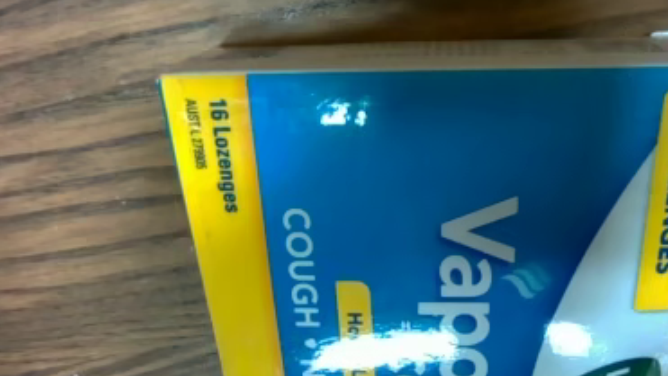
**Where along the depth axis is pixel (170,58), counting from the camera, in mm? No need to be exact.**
110 mm

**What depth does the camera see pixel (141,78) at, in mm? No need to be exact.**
113 mm

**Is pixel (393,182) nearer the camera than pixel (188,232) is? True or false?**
True

